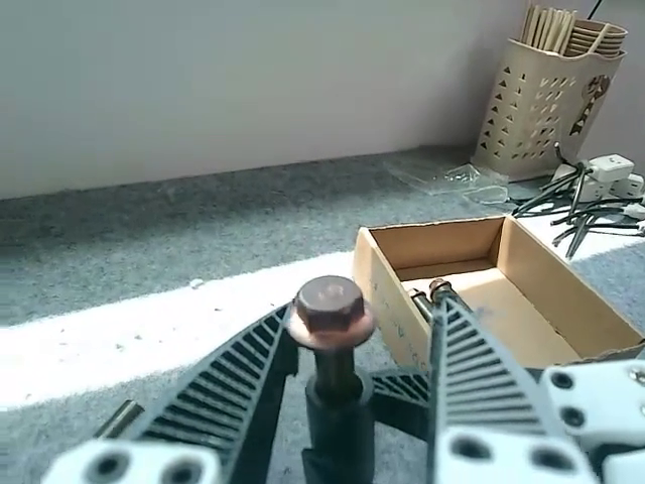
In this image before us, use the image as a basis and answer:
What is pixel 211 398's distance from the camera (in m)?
0.09

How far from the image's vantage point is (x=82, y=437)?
25.6cm

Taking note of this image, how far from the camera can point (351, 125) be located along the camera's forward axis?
0.57 m

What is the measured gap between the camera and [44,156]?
425 millimetres

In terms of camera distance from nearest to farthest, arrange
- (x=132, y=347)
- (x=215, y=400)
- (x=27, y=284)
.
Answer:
(x=215, y=400), (x=132, y=347), (x=27, y=284)

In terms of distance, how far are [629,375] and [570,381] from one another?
0.01 m

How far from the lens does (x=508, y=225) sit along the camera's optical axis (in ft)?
1.36

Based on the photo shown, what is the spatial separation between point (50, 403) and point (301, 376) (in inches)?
5.97

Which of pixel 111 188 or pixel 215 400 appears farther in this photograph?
pixel 111 188

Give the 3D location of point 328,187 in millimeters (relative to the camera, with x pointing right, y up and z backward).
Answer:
(6, 63, -522)

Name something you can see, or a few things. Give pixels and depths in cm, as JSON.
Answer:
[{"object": "basket", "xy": [549, 96], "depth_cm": 53.1}, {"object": "sleeve", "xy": [338, 429], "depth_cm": 11.8}, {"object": "bolt", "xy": [332, 308], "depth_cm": 10.5}]

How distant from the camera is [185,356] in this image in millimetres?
309

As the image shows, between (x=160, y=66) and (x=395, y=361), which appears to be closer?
(x=395, y=361)

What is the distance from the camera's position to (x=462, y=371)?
0.09 meters

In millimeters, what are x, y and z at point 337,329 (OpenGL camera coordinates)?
(3, -21, -106)

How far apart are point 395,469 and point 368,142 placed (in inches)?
16.65

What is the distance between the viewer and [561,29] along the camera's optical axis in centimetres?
53.0

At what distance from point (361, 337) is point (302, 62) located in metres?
0.44
